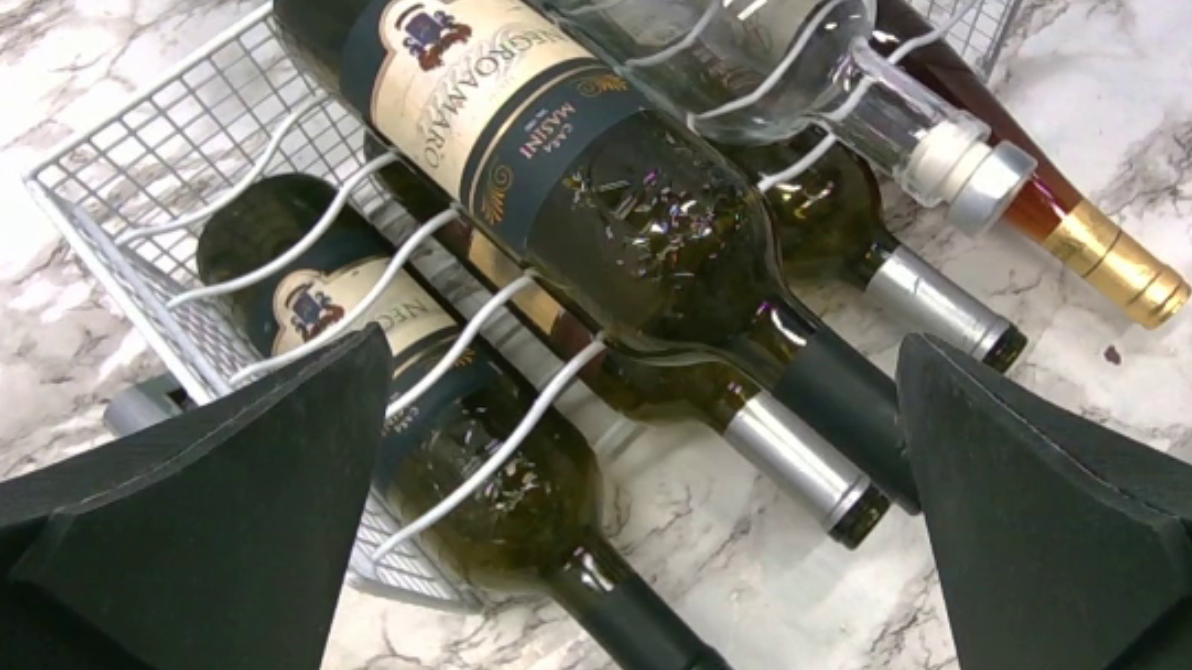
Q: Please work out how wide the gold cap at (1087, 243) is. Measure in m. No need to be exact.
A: about 0.03m
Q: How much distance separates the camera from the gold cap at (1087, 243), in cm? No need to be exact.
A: about 40cm
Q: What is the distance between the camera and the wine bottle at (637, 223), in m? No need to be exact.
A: about 0.27m
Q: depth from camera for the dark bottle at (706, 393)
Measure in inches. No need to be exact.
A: about 14in
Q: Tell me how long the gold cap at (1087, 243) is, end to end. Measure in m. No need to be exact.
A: about 0.06m
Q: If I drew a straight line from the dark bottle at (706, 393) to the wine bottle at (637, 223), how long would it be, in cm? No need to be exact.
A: about 11cm
